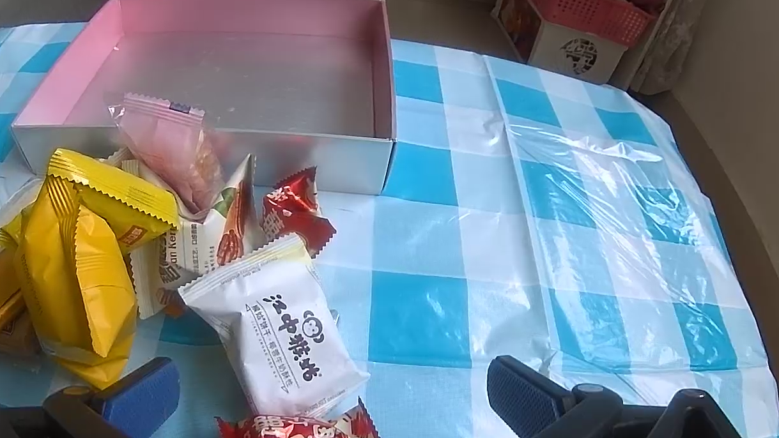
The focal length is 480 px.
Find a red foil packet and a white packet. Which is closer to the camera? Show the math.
Red foil packet: pixel (292, 203), depth ~ 25.5 cm
White packet: pixel (264, 301), depth ~ 20.5 cm
Depths: 20.5 < 25.5
Closer: white packet
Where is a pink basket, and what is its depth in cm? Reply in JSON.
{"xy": [565, 4], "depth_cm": 82.2}
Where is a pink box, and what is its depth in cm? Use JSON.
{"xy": [289, 73], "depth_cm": 36.7}
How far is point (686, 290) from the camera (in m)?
0.28
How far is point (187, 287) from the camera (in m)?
0.20
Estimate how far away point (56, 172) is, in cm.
15.3
